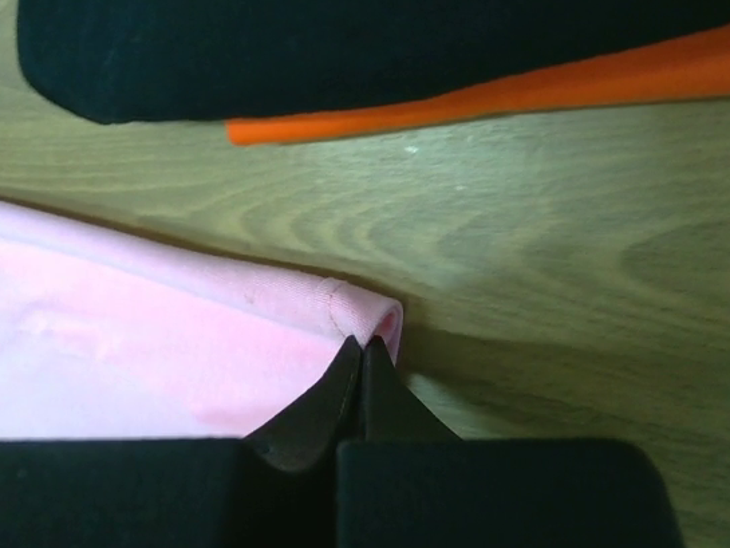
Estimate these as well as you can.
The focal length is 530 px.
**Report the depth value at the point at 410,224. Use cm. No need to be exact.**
14 centimetres

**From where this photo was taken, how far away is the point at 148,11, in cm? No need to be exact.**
12 centimetres

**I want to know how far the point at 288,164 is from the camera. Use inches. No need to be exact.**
6 inches

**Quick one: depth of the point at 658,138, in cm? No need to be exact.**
11 centimetres

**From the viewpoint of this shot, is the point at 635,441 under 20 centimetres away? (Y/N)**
Y

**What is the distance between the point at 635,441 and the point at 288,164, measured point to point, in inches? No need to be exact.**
5 inches

